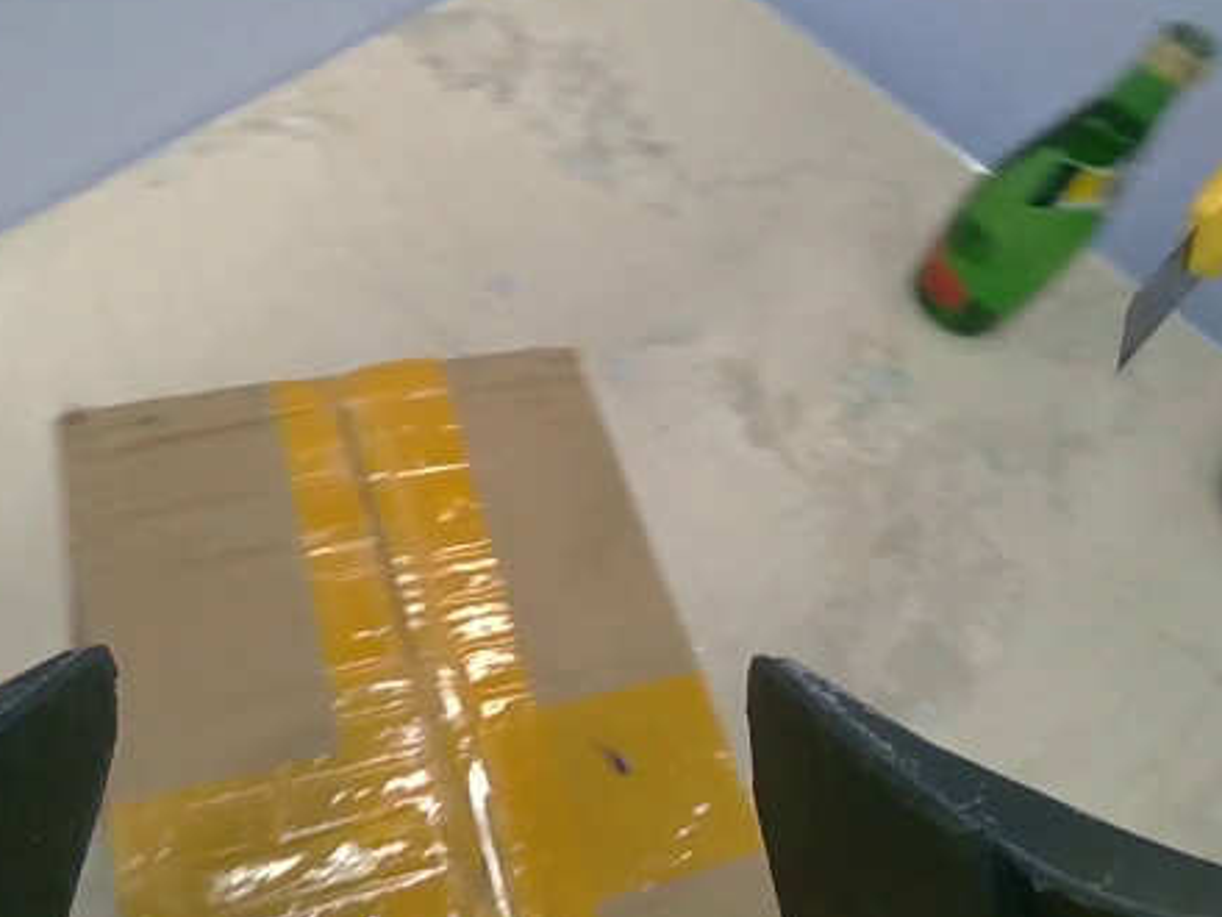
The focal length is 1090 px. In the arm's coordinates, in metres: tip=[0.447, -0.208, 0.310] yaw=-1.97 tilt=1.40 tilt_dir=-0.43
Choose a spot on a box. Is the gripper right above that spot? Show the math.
Box: at (448, 907)
Going straight down, the gripper lands at: (349, 871)
Gap right in the image: about 0.022 m
Gap up in the image: about -0.007 m
Image right, in the arm's axes = (cos(yaw), sin(yaw)) = (cos(-1.97), sin(-1.97)) = (-0.389, -0.921)
Image up, in the arm's axes = (-sin(yaw), cos(yaw)) = (0.921, -0.389)
Move = gap right * image right + gap up * image up = 0.022 * (-0.389, -0.921) + (-0.007) * (0.921, -0.389) = (-0.015, -0.018) m
Target = tip + move = (0.447, -0.208) + (-0.015, -0.018) = (0.432, -0.226) m
Distance to move = sqrt((-0.015)^2 + (-0.018)^2) = 0.023 m
Lined up (within 0.02 m)? 0.023 >= 0.02, so no
